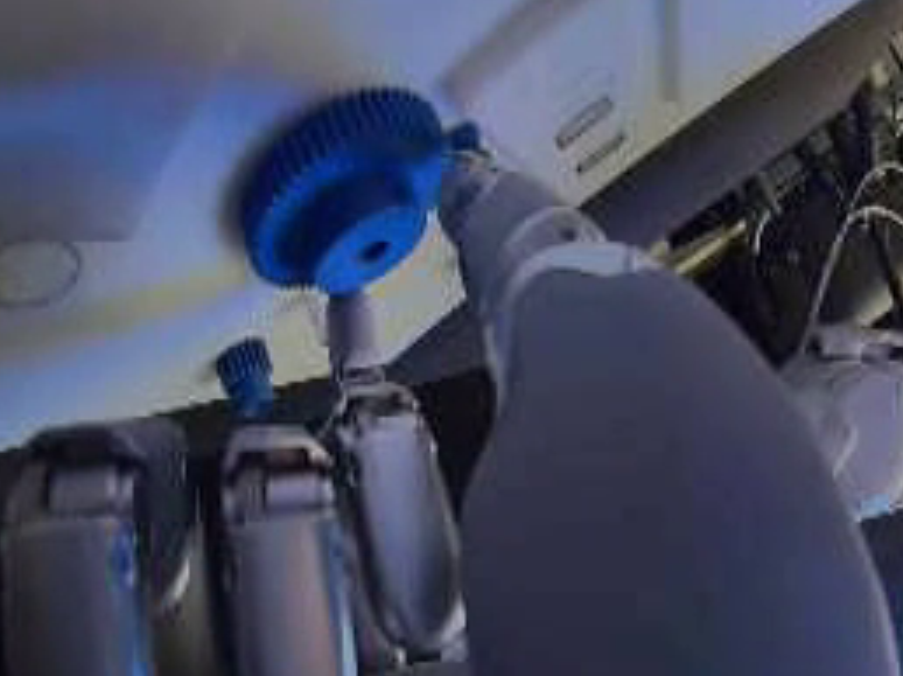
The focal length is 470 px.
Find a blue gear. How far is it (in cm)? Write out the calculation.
Pixel: (348, 190)
Opposite edges: (263, 277), (431, 109)
Size in the image = sqrt((431 - 263)^2 + (277 - 109)^2) = 238 px
True size ≈ 5.7 cm
Depth = focal length * true size / size in the image = 470 * 5.7 / 238 = 11.3 cm
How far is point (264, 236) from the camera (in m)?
0.109
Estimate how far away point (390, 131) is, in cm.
10.6
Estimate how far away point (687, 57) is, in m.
0.156
